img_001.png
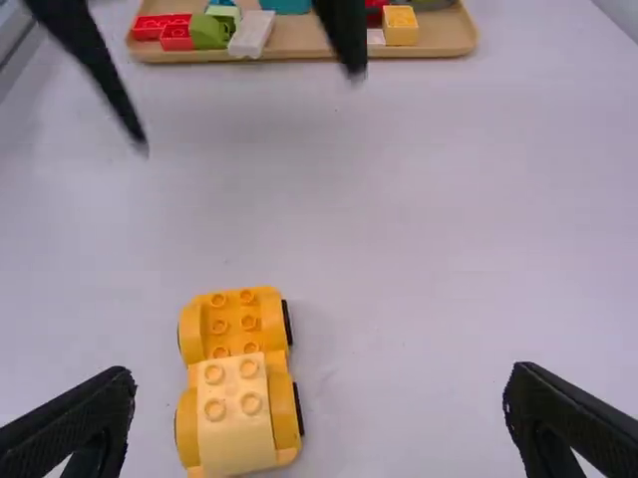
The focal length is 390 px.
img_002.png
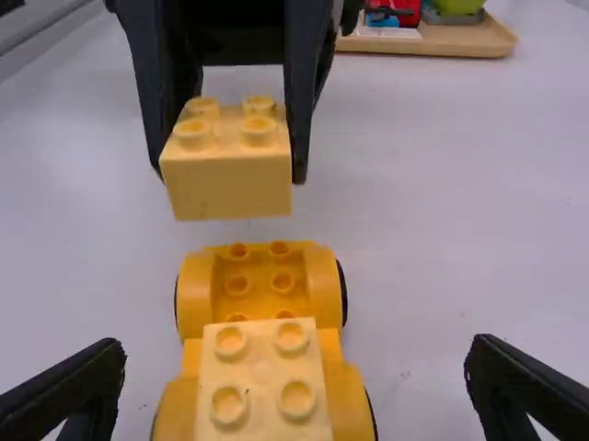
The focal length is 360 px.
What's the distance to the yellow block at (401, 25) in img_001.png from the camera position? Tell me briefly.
Roughly 39.9 centimeters.
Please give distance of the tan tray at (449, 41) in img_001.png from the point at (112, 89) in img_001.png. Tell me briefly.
I get 40.0 centimeters.
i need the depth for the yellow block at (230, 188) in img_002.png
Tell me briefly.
Depth: 9.1 centimeters.
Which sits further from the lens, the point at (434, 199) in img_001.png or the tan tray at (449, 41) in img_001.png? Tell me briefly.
The tan tray at (449, 41) in img_001.png is more distant.
